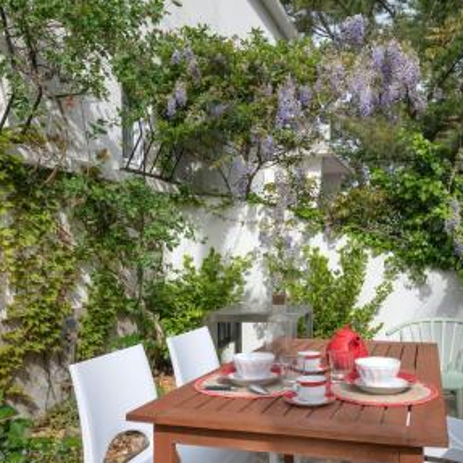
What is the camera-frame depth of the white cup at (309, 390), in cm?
167.2
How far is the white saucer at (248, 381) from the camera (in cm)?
191.4
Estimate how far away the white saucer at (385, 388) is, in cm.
181.2
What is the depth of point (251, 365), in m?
1.956
